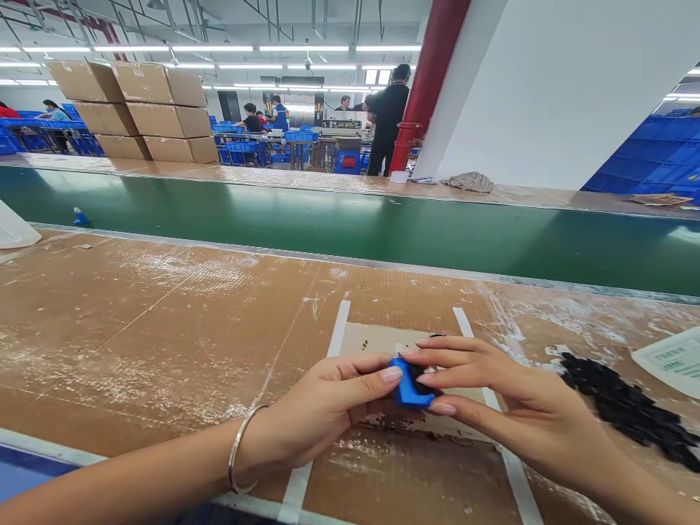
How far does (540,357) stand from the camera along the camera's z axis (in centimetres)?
33.1

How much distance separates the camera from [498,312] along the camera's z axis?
39.7cm

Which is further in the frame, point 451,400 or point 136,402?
point 136,402

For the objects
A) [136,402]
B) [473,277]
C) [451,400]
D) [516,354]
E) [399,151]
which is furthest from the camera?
[399,151]

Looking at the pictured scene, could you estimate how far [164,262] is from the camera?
42.5 cm

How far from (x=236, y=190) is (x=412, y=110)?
1.62 metres

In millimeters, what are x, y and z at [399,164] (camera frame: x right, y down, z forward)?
(375, -1034, 1939)

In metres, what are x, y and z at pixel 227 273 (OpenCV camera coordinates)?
(-0.229, 0.028, 0.411)

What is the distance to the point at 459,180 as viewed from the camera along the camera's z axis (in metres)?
1.19

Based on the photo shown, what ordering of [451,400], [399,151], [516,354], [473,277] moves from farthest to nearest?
[399,151] > [473,277] > [516,354] > [451,400]

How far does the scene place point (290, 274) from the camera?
0.43 m

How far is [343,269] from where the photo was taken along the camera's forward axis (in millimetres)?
458

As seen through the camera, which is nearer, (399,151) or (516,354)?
(516,354)

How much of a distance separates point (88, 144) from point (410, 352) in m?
7.71

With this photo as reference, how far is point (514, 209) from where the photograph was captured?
1.25 metres

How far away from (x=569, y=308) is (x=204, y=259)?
675 millimetres

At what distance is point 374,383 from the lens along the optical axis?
6.32 inches

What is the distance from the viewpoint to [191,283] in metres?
0.38

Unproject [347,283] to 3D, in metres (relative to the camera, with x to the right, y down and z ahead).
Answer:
(-0.006, 0.051, 0.417)

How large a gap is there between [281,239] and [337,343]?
175.6cm

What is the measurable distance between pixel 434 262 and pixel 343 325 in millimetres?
1315

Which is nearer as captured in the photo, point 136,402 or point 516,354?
point 136,402

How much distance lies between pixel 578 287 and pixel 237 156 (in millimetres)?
4773
